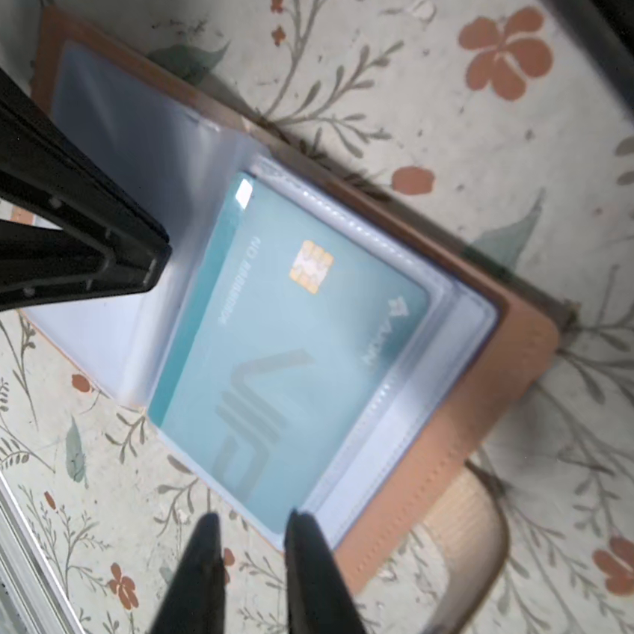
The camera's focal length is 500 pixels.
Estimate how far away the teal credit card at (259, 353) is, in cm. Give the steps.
Actual size ~ 5.5 cm
Edges: (186, 305), (358, 417)
Apparent size = sqrt((358 - 186)**2 + (417 - 305)**2) = 205 px
Depth = focal length * actual size / apparent size = 500 * 5.5 / 205 = 13.4 cm
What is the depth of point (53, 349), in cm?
20.3
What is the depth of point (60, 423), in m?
0.21
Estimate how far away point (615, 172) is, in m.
0.09
